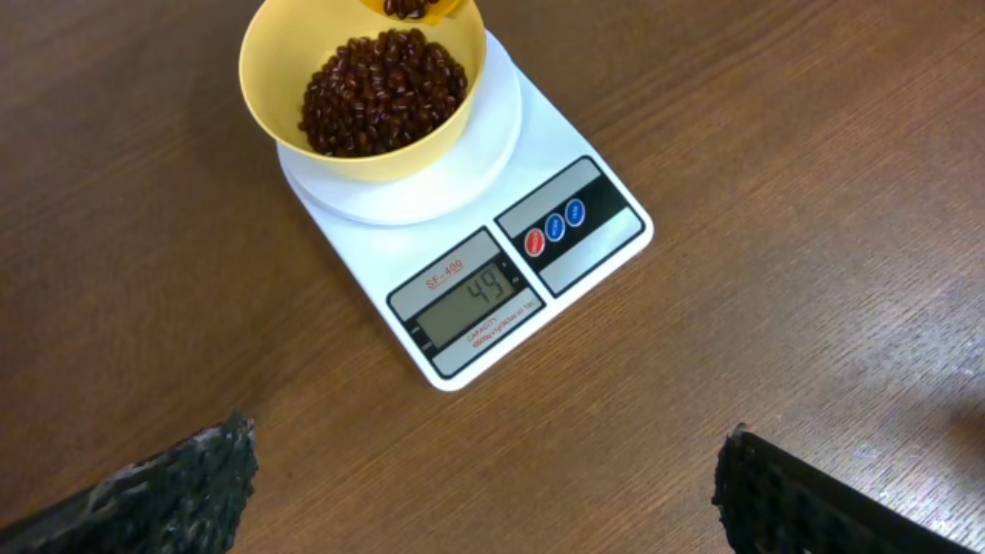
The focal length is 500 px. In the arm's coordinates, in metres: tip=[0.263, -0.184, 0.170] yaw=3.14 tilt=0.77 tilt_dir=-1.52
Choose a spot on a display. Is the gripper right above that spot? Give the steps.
Display: pixel (468, 300)
Going straight down, the gripper lands at: (508, 447)
Error right in the image ~ -0.021 m
Error up in the image ~ 0.075 m
Image right, in the arm's axes = (cos(yaw), sin(yaw)) = (cos(3.14), sin(3.14)) = (-1.000, 0.002)
Image up, in the arm's axes = (-sin(yaw), cos(yaw)) = (-0.002, -1.000)
Move = error right * image right + error up * image up = -0.021 * (-1.000, 0.002) + 0.075 * (-0.002, -1.000) = (0.021, -0.075) m
Target = tip + move = (0.263, -0.184) + (0.021, -0.075) = (0.284, -0.259) m
Distance to move = sqrt(0.021**2 + (-0.075)**2) = 0.078 m
Lined up (within 0.02 m)? 0.078 >= 0.02, so no
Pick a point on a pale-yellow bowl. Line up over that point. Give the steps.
Pale-yellow bowl: pixel (277, 85)
Going straight down, the gripper lands at: (508, 447)
Error right in the image ~ -0.118 m
Error up in the image ~ 0.178 m
Image right, in the arm's axes = (cos(yaw), sin(yaw)) = (cos(3.14), sin(3.14)) = (-1.000, 0.002)
Image up, in the arm's axes = (-sin(yaw), cos(yaw)) = (-0.002, -1.000)
Move = error right * image right + error up * image up = -0.118 * (-1.000, 0.002) + 0.178 * (-0.002, -1.000) = (0.118, -0.178) m
Target = tip + move = (0.263, -0.184) + (0.118, -0.178) = (0.381, -0.362) m
Distance to move = sqrt(0.118**2 + (-0.178)**2) = 0.214 m
Lined up to begin with (within 0.02 m)? 0.214 >= 0.02, so no
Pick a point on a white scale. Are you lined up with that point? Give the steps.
White scale: pixel (617, 231)
Going straight down, the gripper lands at: (508, 447)
Error right in the image ~ 0.062 m
Error up in the image ~ 0.115 m
Image right, in the arm's axes = (cos(yaw), sin(yaw)) = (cos(3.14), sin(3.14)) = (-1.000, 0.002)
Image up, in the arm's axes = (-sin(yaw), cos(yaw)) = (-0.002, -1.000)
Move = error right * image right + error up * image up = 0.062 * (-1.000, 0.002) + 0.115 * (-0.002, -1.000) = (-0.062, -0.115) m
Target = tip + move = (0.263, -0.184) + (-0.062, -0.115) = (0.201, -0.299) m
Distance to move = sqrt((-0.062)**2 + (-0.115)**2) = 0.131 m
Lined up (within 0.02 m)? 0.131 >= 0.02, so no
